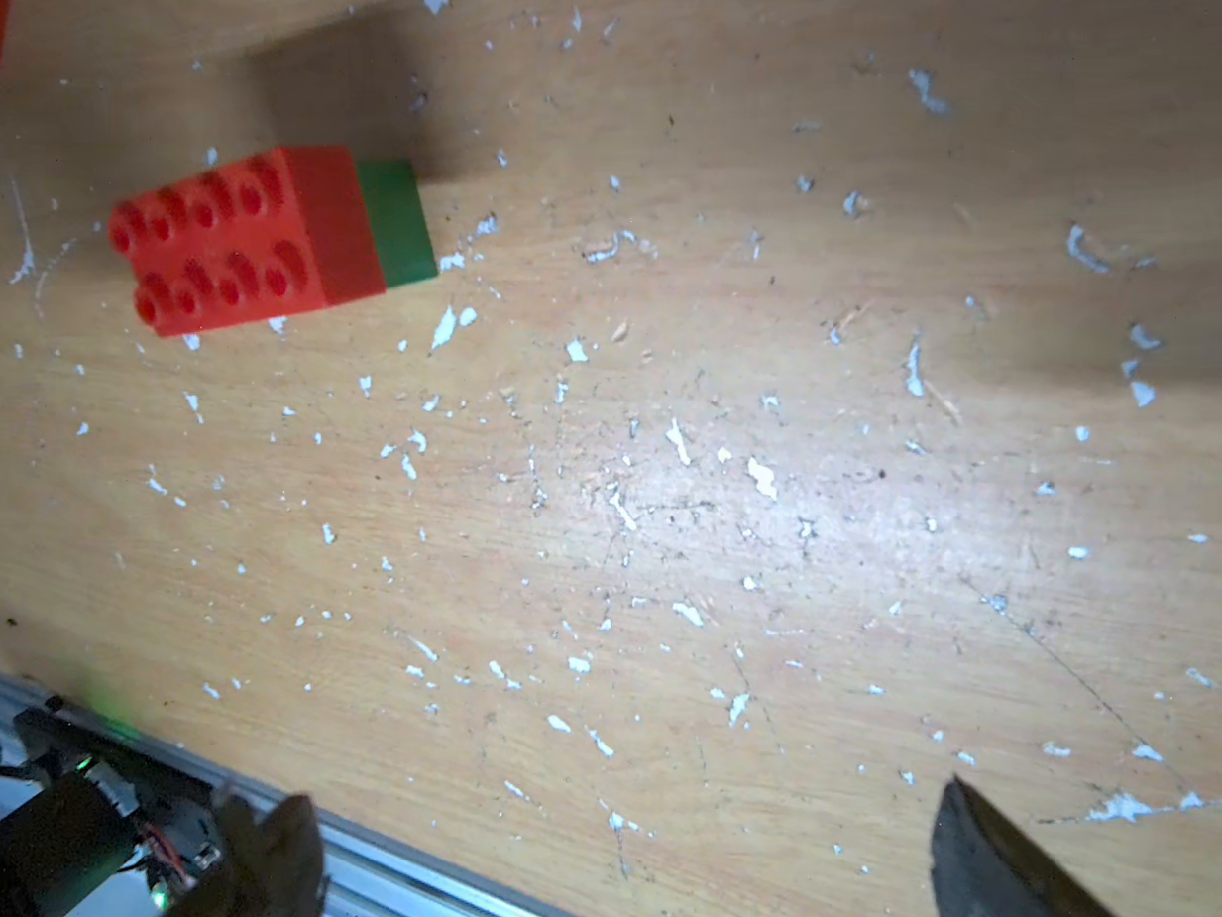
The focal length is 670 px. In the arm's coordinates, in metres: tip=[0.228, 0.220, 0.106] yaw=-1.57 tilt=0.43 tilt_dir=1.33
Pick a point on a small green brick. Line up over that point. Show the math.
Small green brick: pixel (397, 222)
Spot straight below the gripper: (766, 521)
Offset right in the image ≈ -0.105 m
Offset up in the image ≈ 0.070 m
Image right, in the arm's axes = (cos(yaw), sin(yaw)) = (cos(-1.57), sin(-1.57)) = (0.001, -1.000)
Image up, in the arm's axes = (-sin(yaw), cos(yaw)) = (1.000, 0.001)
Move = offset right × image right + offset up × image up = -0.105 × (0.001, -1.000) + 0.070 × (1.000, 0.001) = (0.070, 0.105) m
Target = tip + move = (0.228, 0.220) + (0.070, 0.105) = (0.298, 0.325) m
Length of the move = √(0.070² + 0.105²) = 0.126 m
Lined up to begin with (within 0.02 m)? 0.126 ≥ 0.02, so no
